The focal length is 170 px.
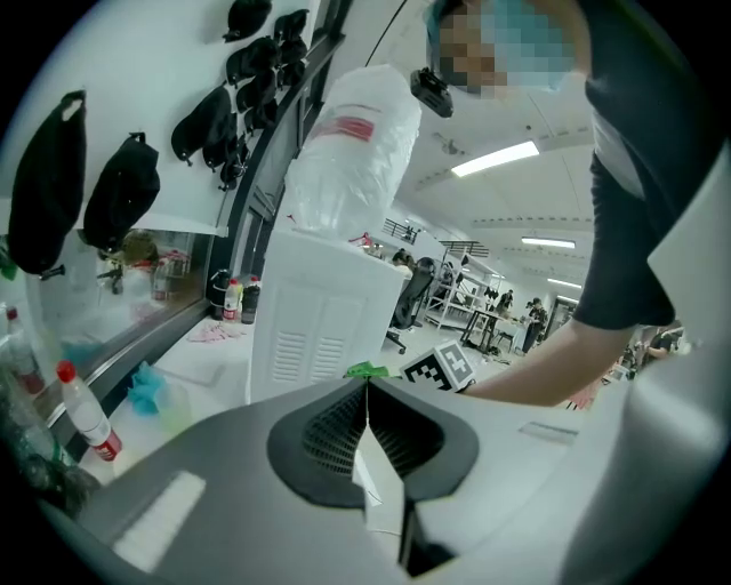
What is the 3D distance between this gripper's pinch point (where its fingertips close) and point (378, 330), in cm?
26.8

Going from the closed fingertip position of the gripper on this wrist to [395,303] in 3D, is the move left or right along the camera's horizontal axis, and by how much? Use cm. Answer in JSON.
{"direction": "right", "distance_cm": 5.8}

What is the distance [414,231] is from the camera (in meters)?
4.95

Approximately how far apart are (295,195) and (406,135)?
0.981 feet

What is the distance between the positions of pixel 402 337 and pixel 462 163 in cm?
261.0

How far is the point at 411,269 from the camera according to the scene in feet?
6.01

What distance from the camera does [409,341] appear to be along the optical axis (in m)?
2.43

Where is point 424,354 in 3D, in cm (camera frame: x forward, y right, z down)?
(21.8, 7.9, 8.6)

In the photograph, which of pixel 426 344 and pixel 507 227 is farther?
pixel 507 227

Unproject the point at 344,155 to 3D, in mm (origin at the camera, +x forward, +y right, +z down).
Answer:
(278, -41, -257)

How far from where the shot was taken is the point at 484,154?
1.48 metres

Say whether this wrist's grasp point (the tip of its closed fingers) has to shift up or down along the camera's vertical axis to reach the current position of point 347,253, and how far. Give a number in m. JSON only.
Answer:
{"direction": "up", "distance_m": 0.122}

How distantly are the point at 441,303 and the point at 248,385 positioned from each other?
3905mm

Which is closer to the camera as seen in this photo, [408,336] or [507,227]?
[408,336]

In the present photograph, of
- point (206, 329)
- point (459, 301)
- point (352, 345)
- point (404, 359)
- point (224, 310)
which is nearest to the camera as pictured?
point (352, 345)

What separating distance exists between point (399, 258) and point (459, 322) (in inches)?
111.57

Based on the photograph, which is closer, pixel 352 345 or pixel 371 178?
pixel 371 178

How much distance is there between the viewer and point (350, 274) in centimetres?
31.6

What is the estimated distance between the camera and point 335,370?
0.36 meters

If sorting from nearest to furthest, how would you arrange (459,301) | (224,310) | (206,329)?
(206,329)
(224,310)
(459,301)

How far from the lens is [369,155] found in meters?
0.29

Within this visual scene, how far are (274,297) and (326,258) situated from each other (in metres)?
0.11

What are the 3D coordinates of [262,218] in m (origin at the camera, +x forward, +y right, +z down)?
(1.347, -0.929, -0.648)

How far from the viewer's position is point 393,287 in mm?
359

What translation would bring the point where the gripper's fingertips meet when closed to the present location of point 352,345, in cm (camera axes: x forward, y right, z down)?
(25.0, -3.7, 6.4)

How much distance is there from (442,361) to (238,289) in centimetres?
87.3

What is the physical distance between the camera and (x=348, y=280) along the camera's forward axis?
1.044ft
